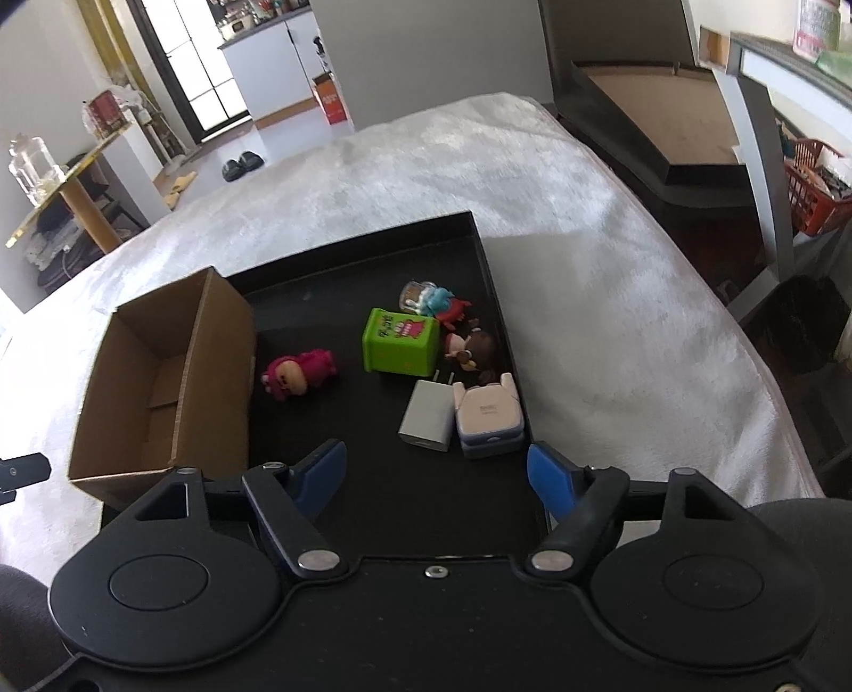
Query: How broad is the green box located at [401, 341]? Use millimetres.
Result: About 61 millimetres.
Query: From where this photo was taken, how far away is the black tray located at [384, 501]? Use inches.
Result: The camera is 10.7 inches from the black tray located at [384, 501].
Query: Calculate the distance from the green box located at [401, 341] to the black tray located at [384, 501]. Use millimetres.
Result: The distance is about 118 millimetres.
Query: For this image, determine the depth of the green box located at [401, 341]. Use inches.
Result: 11.4 inches or so.
